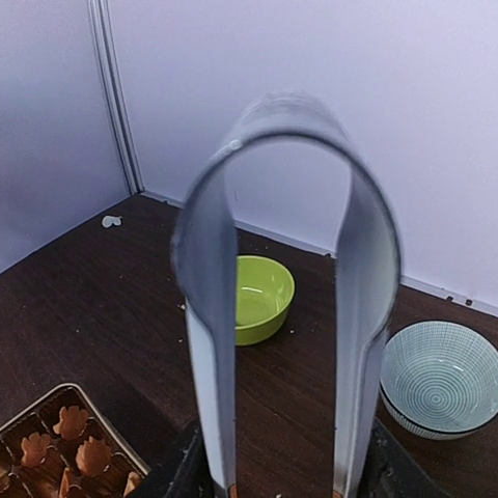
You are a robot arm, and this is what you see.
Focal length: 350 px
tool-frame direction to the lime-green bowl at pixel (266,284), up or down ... down
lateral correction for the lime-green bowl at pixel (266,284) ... left
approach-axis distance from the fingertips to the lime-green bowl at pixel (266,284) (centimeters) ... 28.3
